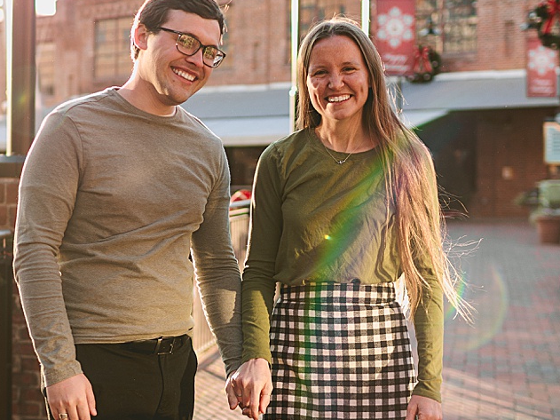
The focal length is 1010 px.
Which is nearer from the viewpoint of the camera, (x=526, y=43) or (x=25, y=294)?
(x=25, y=294)

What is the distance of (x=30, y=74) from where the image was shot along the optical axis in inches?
208

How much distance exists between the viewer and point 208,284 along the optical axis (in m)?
2.76

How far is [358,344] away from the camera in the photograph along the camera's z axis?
8.85 ft

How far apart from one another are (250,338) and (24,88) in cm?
311

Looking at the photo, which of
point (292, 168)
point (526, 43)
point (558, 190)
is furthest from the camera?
point (526, 43)

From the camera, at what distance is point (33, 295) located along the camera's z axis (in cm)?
227

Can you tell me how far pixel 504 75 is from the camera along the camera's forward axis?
31.3 metres

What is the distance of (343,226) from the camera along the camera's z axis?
271cm

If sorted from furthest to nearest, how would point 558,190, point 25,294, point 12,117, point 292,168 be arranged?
point 558,190 > point 12,117 > point 292,168 > point 25,294

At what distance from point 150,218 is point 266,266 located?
409 mm

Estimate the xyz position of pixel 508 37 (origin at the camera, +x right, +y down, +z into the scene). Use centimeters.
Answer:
(679, -516, 3129)

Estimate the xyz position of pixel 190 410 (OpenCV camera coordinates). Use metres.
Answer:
(-0.24, 0.53, 2.65)

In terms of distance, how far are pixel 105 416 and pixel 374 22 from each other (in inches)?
671

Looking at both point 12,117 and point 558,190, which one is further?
point 558,190

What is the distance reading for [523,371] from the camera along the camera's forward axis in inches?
334

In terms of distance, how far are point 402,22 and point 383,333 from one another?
1670 cm

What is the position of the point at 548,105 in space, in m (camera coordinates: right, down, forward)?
(7.31, -2.88, 28.82)

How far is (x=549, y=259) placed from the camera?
18664 millimetres

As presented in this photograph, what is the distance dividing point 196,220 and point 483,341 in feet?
25.6

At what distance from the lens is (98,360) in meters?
2.39

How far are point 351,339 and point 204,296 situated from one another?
41cm

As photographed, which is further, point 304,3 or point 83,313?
point 304,3
